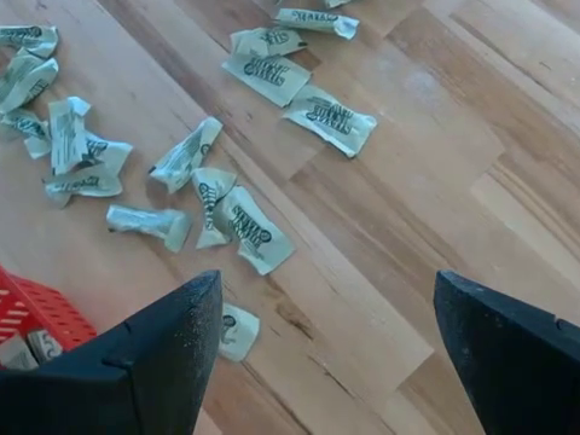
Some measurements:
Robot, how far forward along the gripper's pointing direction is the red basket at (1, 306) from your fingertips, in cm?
11.6 cm
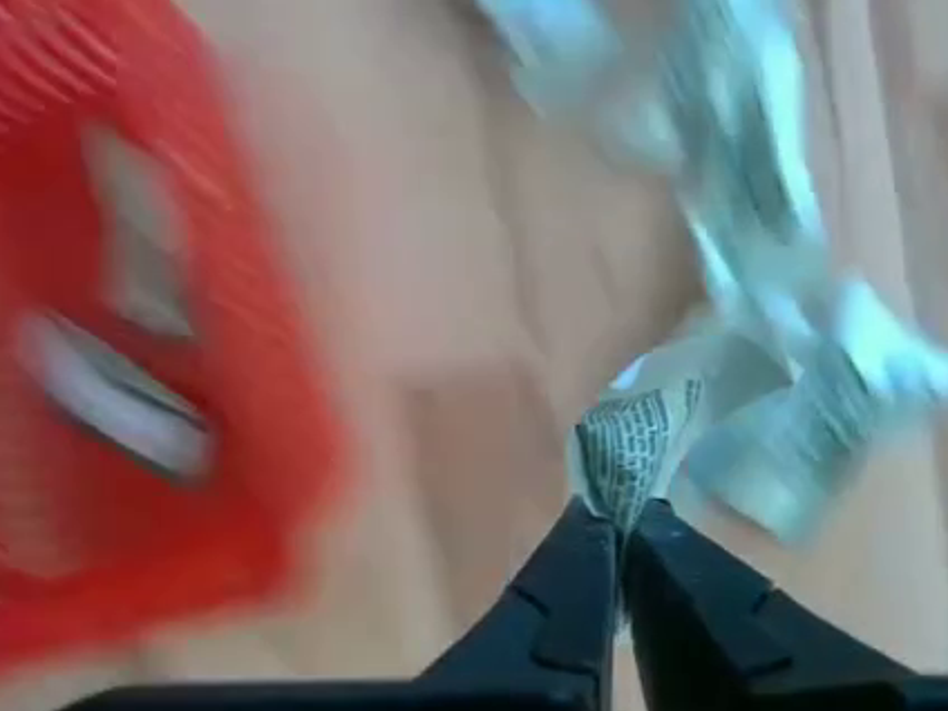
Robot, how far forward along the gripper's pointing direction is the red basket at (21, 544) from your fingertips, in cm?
7.1 cm
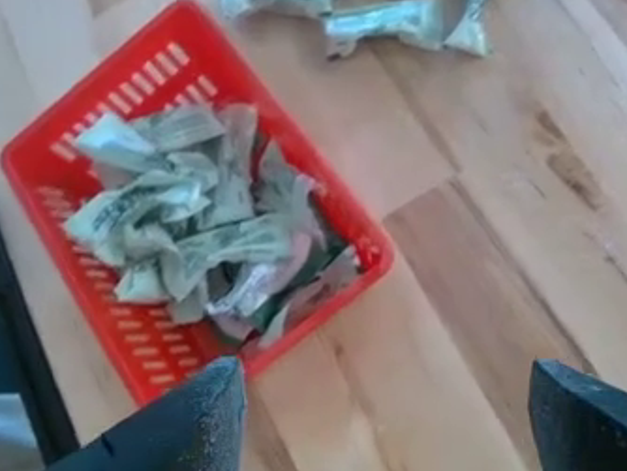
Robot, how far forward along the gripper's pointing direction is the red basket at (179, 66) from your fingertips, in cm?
20.1 cm
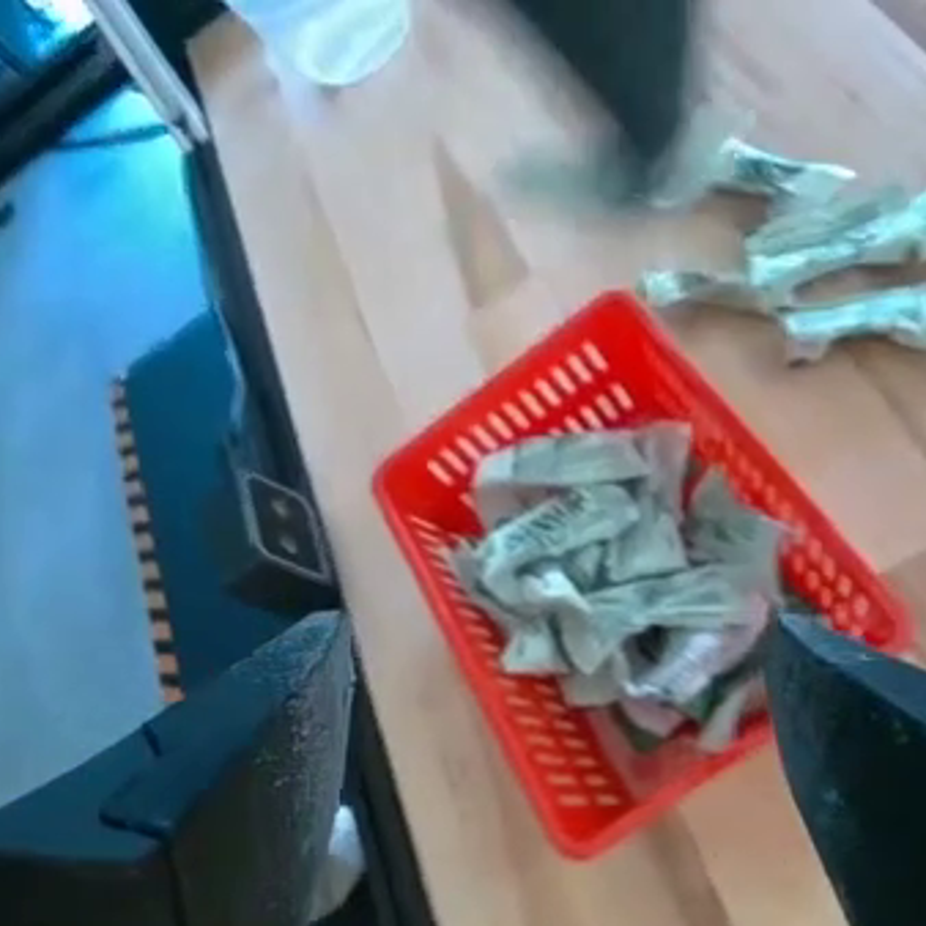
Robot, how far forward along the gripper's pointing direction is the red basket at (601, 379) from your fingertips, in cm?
22.5 cm
